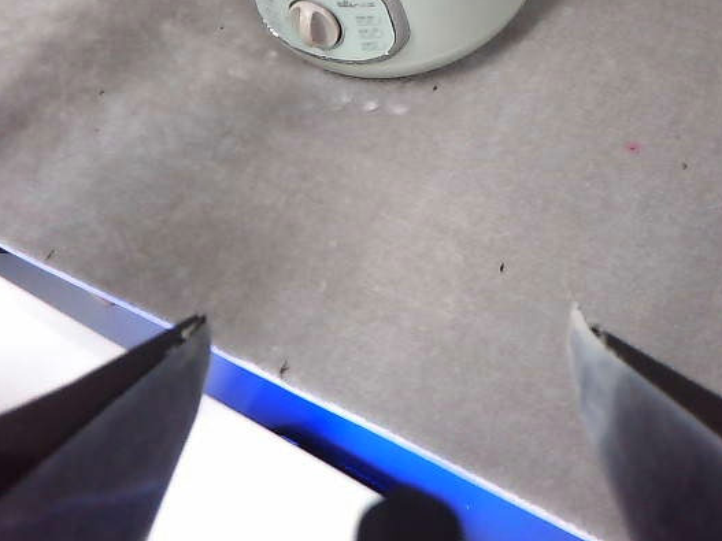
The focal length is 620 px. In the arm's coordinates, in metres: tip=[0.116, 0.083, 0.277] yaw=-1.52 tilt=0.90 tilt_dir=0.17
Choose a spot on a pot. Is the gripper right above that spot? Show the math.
Pot: at (391, 2)
Where the gripper would land: (457, 480)
Offset right in the image ~ -0.030 m
Offset up in the image ~ 0.282 m
Image right, in the arm's axes = (cos(yaw), sin(yaw)) = (cos(-1.52), sin(-1.52)) = (0.051, -0.999)
Image up, in the arm's axes = (-sin(yaw), cos(yaw)) = (0.999, 0.051)
Move = offset right * image right + offset up * image up = -0.030 * (0.051, -0.999) + 0.282 * (0.999, 0.051) = (0.280, 0.044) m
Target = tip + move = (0.116, 0.083) + (0.280, 0.044) = (0.396, 0.127) m
Length of the move = sqrt(0.280**2 + 0.044**2) = 0.283 m
Lined up (within 0.02 m)? 0.283 >= 0.02, so no
